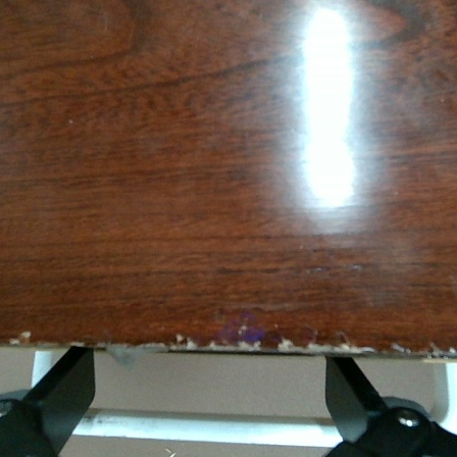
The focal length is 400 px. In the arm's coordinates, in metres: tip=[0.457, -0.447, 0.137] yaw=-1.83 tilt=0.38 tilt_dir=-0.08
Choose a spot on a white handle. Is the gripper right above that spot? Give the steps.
White handle: pixel (211, 426)
Going straight down, the gripper lands at: (236, 350)
Error right in the picture ≈ 0.001 m
Error up in the picture ≈ -0.023 m
Picture right, in the arm's axes = (cos(yaw), sin(yaw)) = (cos(-1.83), sin(-1.83)) = (-0.256, -0.967)
Picture up, in the arm's axes = (-sin(yaw), cos(yaw)) = (0.967, -0.256)
Move = error right × picture right + error up × picture up = 0.001 × (-0.256, -0.967) + (-0.023) × (0.967, -0.256) = (-0.022, 0.005) m
Target = tip + move = (0.457, -0.447) + (-0.022, 0.005) = (0.435, -0.442) m
Distance to move = √((-0.022)² + 0.005²) = 0.023 m
Lined up (within 0.02 m)? 0.023 ≥ 0.02, so no
